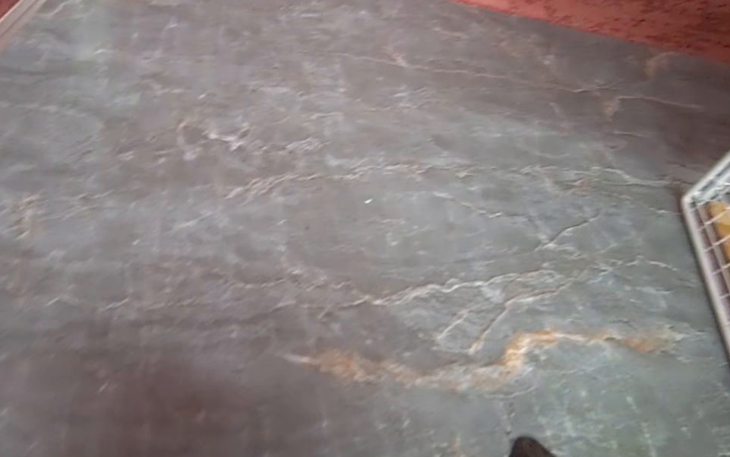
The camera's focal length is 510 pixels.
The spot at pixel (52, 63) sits 27 centimeters from the camera.
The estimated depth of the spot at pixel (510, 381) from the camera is 24 centimeters.
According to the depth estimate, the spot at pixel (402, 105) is 33 centimeters from the camera.
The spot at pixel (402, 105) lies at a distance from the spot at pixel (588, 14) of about 22 centimeters.
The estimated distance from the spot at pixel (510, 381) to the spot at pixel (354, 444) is 7 centimeters.
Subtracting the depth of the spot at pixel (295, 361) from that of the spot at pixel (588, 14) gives 24 centimeters.
